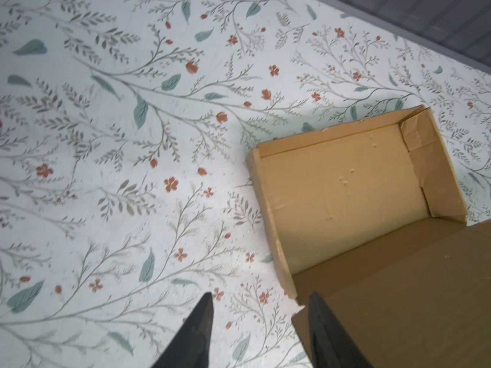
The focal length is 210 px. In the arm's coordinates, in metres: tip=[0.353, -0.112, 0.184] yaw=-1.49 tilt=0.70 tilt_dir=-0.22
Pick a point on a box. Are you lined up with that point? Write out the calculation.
Box: pixel (437, 291)
Going straight down, the gripper lands at: (224, 257)
Error right in the picture ≈ 0.206 m
Error up in the picture ≈ -0.026 m
Picture right, in the arm's axes = (cos(yaw), sin(yaw)) = (cos(-1.49), sin(-1.49)) = (0.081, -0.997)
Picture up, in the arm's axes = (-sin(yaw), cos(yaw)) = (0.997, 0.081)
Move = error right · picture right + error up · picture up = 0.206 · (0.081, -0.997) + (-0.026) · (0.997, 0.081) = (-0.009, -0.207) m
Goal = tip + move = (0.353, -0.112) + (-0.009, -0.207) = (0.344, -0.319) m
Distance to move = √((-0.009)² + (-0.207)²) = 0.207 m
Lined up (within 0.02 m)? 0.207 ≥ 0.02, so no
